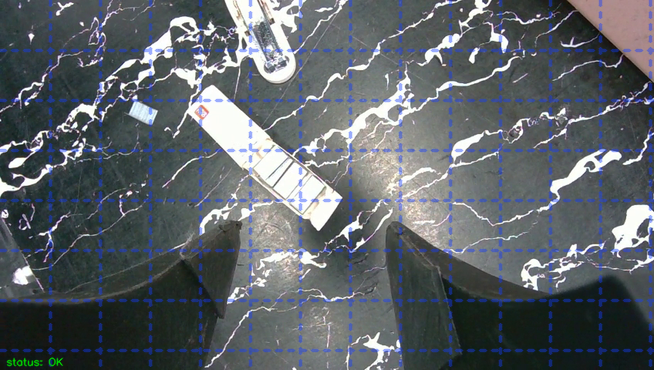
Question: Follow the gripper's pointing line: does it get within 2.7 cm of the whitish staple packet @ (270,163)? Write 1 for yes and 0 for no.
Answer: 0

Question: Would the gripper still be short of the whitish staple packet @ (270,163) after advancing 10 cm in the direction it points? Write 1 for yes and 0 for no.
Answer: 0

